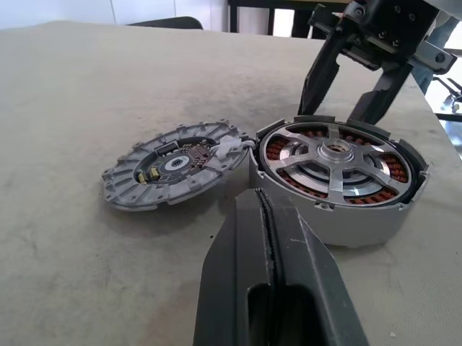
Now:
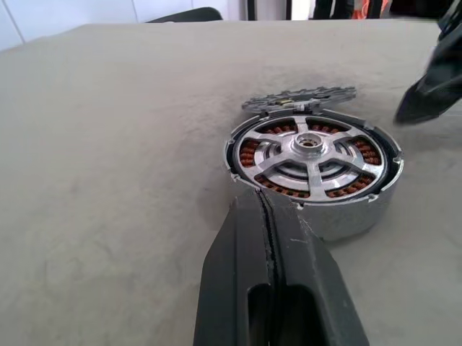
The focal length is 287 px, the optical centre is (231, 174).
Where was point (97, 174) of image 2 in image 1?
[56, 155]
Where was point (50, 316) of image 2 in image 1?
out of view
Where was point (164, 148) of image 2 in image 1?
[125, 138]
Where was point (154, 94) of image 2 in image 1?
[122, 90]
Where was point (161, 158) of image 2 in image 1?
[121, 146]
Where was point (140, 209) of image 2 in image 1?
[94, 188]
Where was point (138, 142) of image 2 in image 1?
[101, 130]
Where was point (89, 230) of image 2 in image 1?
[41, 203]
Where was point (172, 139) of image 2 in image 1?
[134, 130]
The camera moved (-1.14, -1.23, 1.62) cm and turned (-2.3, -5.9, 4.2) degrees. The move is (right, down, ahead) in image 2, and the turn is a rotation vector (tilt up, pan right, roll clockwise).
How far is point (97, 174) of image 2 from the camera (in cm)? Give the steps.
Match in image 1: (56, 155)
Lens distortion: small
Corrected for the turn = (56, 155) rotated by (2.3, 5.9, -4.2) degrees = (93, 156)
Disparity in y = 156 - 174 = -18 px
Pixels from centre = 156 - 174 = -18 px
Depth = (focal length * move down - pixels from centre * move ahead) / disparity = (287 * (-1.23) - (-18) * 1.62) / (-18) = (-353.01 - (-29.16)) / (-18) = -323.85 / (-18) = 18.0 cm
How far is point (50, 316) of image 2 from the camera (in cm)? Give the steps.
Match in image 1: out of view, so can't triangulate
Depth: about 10.9 cm
